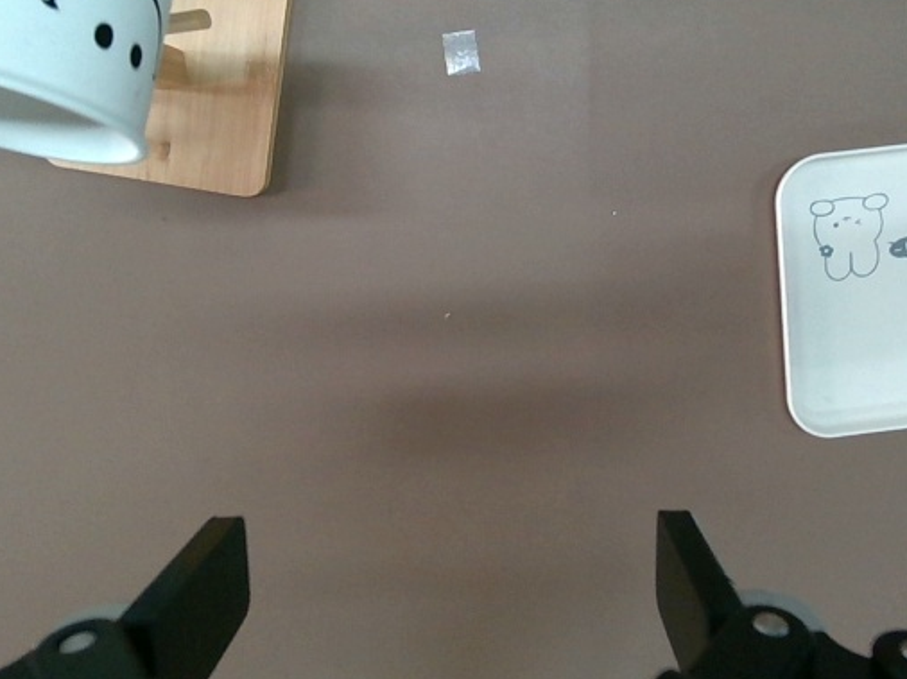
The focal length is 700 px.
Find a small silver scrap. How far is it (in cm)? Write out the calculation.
Location: (461, 52)
Edge pixels: (459, 31), (463, 73)
Size in the image = √((463 − 459)² + (73 − 31)²) = 42 px
Real size ≈ 3.0 cm
Distance = focal length × real size ÷ size in the image = 700 × 3.0 ÷ 42 = 50.0 cm
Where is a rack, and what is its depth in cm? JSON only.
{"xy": [217, 81], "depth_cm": 48.9}
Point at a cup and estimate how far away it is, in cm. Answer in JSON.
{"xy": [29, 9], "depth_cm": 20.6}
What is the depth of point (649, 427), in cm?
53.6
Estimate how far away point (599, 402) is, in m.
0.533
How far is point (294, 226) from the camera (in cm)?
51.1
